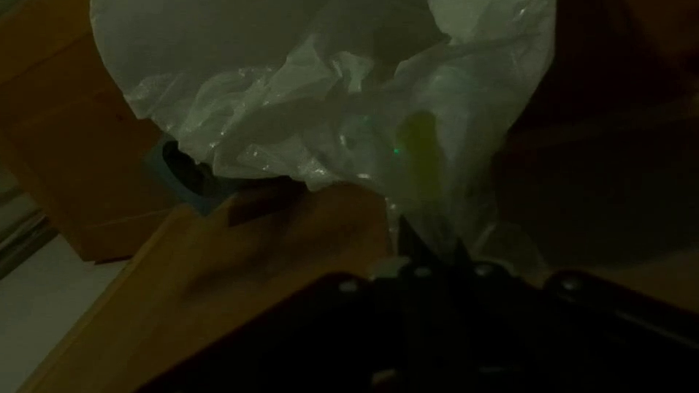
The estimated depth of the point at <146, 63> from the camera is 330 millimeters.
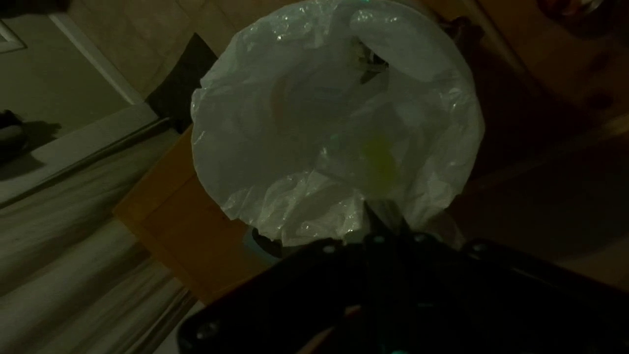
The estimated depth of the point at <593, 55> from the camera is 461 millimeters.
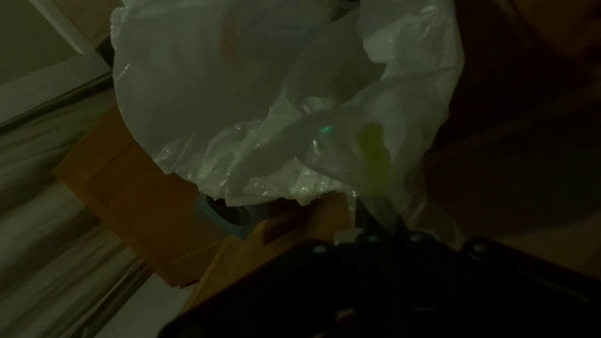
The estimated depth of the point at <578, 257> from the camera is 303 millimeters.
